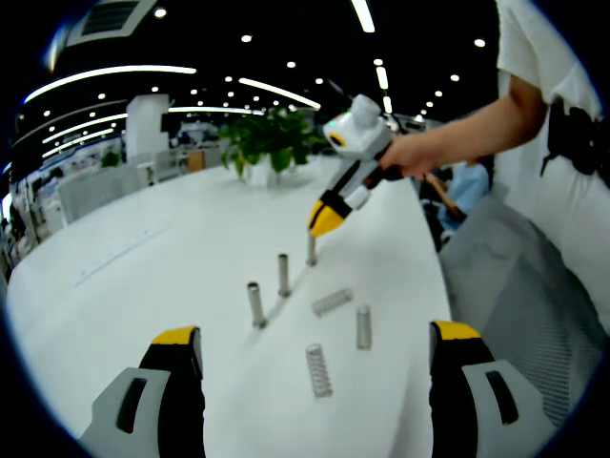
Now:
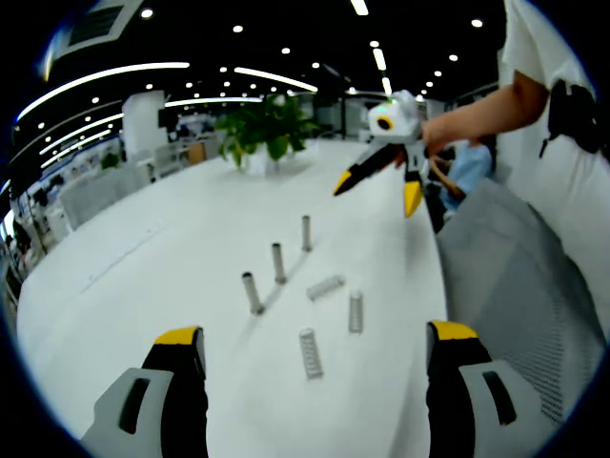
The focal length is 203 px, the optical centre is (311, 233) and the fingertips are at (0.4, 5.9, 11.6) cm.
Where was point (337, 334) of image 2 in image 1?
[345, 350]
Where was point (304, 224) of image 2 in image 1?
[310, 238]
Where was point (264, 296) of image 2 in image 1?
[268, 309]
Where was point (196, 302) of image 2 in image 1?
[195, 305]
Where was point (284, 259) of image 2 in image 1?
[290, 271]
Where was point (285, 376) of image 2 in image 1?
[290, 393]
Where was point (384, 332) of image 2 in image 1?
[392, 348]
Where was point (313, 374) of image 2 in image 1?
[322, 392]
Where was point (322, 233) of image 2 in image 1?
[327, 247]
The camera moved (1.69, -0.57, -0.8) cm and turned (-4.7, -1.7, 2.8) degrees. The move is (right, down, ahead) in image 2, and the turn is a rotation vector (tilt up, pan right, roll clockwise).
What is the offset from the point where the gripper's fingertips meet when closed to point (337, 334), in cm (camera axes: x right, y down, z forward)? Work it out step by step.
Match in image 1: (345, 350)
Lens distortion: too large to triangulate
Depth: about 19.3 cm
Right of the camera: about 2.8 cm
Down from the camera: about 10.5 cm
Offset = (right, down, depth) - fingertips = (2.8, 10.5, 19.3) - (0.4, 5.9, 11.6) = (2.4, 4.6, 7.7) cm
Between the fingers? no
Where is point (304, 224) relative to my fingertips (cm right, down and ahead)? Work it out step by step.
Match in image 1: (310, 238)
Lens distortion: small
Corrected for the turn = (310, 238) rotated by (4.7, 1.7, -2.8) degrees = (316, 221)
Disparity in x = 316 - 304 = 12 px
Pixels from centre = 316 - 311 = 5 px
Depth = (focal length * move right - pixels from centre * move ahead) / disparity = (203 * 1.69 - 5 * (-0.8)) / 12 = (343.07 - (-4)) / 12 = 347.07 / 12 = 28.9 cm
Right of the camera = (x - centre x) * depth / focal length = (304 - 311) * 28.9 / 203 = -1.0 cm
Down from the camera = (y - centre y) * depth / focal length = (224 - 233) * 28.9 / 203 = -1.3 cm
Offset = (right, down, depth) - fingertips = (-1.0, -1.3, 28.9) - (0.4, 5.9, 11.6) = (-1.4, -7.2, 17.3) cm
Between the fingers? no
